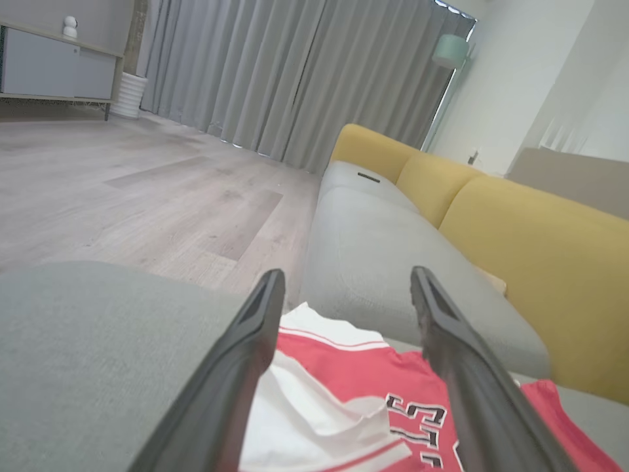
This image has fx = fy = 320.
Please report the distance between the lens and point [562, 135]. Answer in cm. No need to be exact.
Its depth is about 162 centimeters.
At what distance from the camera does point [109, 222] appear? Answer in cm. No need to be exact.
Somewhere near 124 centimeters.
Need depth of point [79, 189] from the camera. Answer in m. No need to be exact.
Roughly 1.41 meters.
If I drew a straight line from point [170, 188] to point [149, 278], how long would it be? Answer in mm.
I get 1485 millimeters.
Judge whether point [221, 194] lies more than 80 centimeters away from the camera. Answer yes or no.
Yes.
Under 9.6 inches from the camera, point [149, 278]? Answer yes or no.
No.
